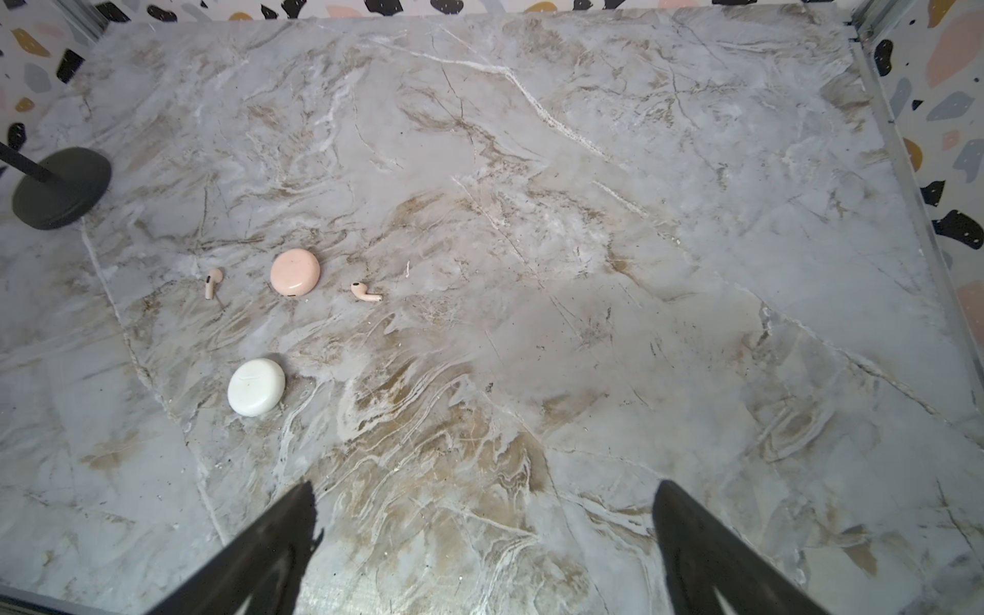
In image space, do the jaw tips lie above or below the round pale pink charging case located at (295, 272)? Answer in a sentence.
In the picture, the jaw tips are below the round pale pink charging case located at (295, 272).

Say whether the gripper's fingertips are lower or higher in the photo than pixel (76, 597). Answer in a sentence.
In the photo, the gripper's fingertips appear higher than pixel (76, 597).

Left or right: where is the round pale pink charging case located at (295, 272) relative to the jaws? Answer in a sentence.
Measured against the claw, the round pale pink charging case lies left.

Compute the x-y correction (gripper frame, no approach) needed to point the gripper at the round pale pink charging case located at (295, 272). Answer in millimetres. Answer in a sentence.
Aligning the claw with the round pale pink charging case located at (295, 272) in the tool frame takes 191 mm to the left and 45 mm down.

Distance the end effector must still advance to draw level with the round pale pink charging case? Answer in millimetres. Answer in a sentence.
The gripper's remaining advance to be level with the round pale pink charging case is 271 mm.

